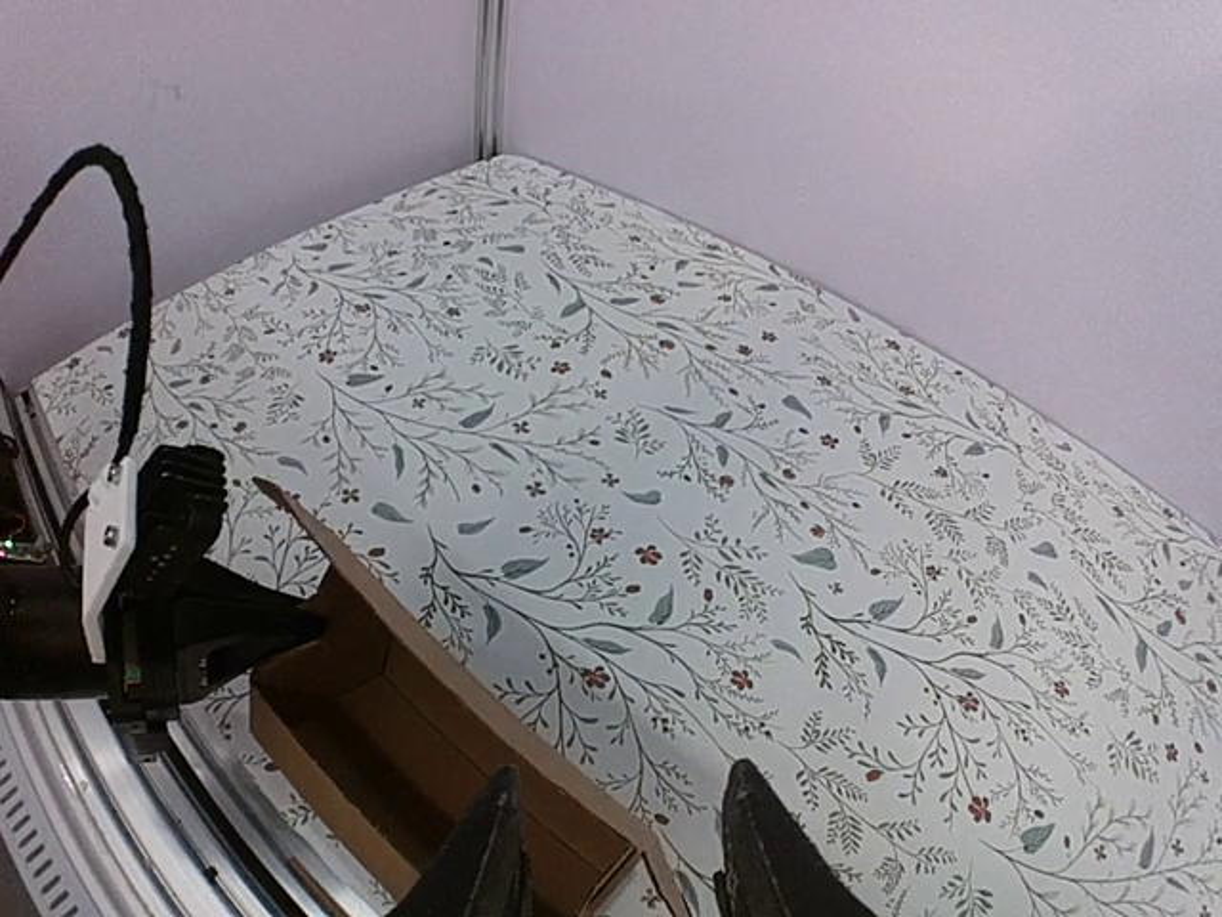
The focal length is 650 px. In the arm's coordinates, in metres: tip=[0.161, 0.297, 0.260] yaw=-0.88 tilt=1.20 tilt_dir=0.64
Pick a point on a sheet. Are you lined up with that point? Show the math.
Sheet: at (711, 516)
Going straight down, the gripper lands at: (572, 903)
Offset right in the picture ~ 0.095 m
Offset up in the picture ~ 0.258 m
Picture right, in the arm's axes = (cos(yaw), sin(yaw)) = (cos(-0.88), sin(-0.88)) = (0.637, -0.771)
Picture up, in the arm's axes = (-sin(yaw), cos(yaw)) = (0.771, 0.637)
Move = offset right * picture right + offset up * picture up = 0.095 * (0.637, -0.771) + 0.258 * (0.771, 0.637) = (0.259, 0.091) m
Target = tip + move = (0.161, 0.297) + (0.259, 0.091) = (0.420, 0.388) m
Length of the move = sqrt(0.259**2 + 0.091**2) = 0.275 m
Lined up (within 0.02 m)? 0.275 >= 0.02, so no
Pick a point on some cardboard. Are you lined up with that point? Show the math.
Cardboard: at (388, 736)
Going straight down, the gripper lands at: (572, 903)
Offset right in the picture ~ -0.101 m
Offset up in the picture ~ 0.083 m
Picture right, in the arm's axes = (cos(yaw), sin(yaw)) = (cos(-0.88), sin(-0.88)) = (0.637, -0.771)
Picture up, in the arm's axes = (-sin(yaw), cos(yaw)) = (0.771, 0.637)
Move = offset right * picture right + offset up * picture up = -0.101 * (0.637, -0.771) + 0.083 * (0.771, 0.637) = (0.000, 0.131) m
Target = tip + move = (0.161, 0.297) + (0.000, 0.131) = (0.161, 0.428) m
Length of the move = sqrt(0.000**2 + 0.131**2) = 0.131 m
Lined up (within 0.02 m)? 0.131 >= 0.02, so no
